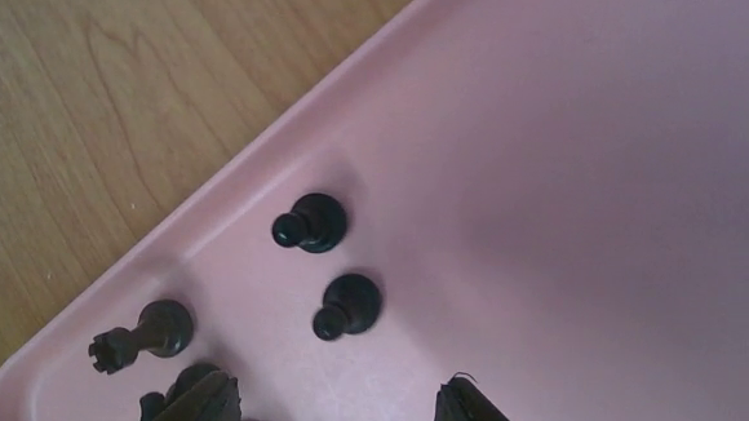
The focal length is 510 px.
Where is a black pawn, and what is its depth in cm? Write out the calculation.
Position in the image: (314, 225)
Edges: (309, 194), (309, 252)
Size in the image = 252 - 194 = 58 px
Actual size ~ 1.5 cm
Depth = focal length * actual size / size in the image = 510 * 1.5 / 58 = 13.2 cm
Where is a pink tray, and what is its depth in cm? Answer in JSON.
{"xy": [532, 146], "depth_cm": 11.6}
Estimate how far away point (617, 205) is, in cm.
11.1
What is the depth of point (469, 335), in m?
0.12
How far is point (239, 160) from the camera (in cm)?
12.8
